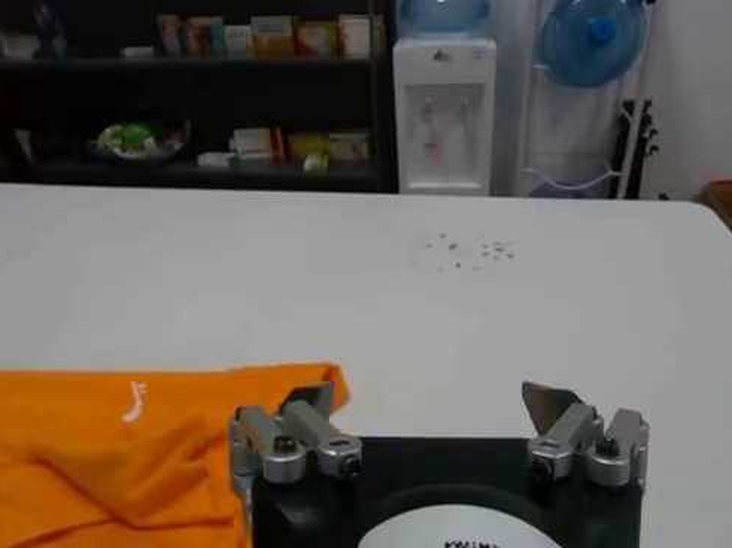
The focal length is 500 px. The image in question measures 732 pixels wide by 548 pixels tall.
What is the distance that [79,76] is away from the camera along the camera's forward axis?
2.027 meters

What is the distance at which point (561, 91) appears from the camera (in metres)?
1.694

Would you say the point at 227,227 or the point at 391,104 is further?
the point at 391,104

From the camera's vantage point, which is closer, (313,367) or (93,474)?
(93,474)

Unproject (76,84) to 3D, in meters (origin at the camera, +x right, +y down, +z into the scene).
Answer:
(-1.139, -0.751, 2.049)

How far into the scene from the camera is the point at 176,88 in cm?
196.6

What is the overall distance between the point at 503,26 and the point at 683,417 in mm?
1602

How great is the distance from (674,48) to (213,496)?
1.889 meters

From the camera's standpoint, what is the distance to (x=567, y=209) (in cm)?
64.9

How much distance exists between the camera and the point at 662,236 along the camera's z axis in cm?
57.1

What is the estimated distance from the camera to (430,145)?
1.545 m

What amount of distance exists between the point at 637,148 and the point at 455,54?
731 mm

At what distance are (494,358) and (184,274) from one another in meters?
0.364

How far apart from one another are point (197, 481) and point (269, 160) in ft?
5.554

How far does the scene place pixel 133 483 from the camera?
0.342 metres

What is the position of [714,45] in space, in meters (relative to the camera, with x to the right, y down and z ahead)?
(1.143, -0.751, 1.524)

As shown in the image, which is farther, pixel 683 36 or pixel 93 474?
pixel 683 36

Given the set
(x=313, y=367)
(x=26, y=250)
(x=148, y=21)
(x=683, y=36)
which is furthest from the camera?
(x=148, y=21)

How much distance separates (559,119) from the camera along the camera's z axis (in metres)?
1.744

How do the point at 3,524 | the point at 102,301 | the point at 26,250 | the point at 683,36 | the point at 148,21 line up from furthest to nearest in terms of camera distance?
the point at 148,21 > the point at 683,36 > the point at 26,250 > the point at 102,301 > the point at 3,524

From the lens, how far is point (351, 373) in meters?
0.420

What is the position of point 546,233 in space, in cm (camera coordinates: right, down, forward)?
(22.5, -5.1, 59.9)

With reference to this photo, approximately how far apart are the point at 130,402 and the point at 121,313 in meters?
0.146
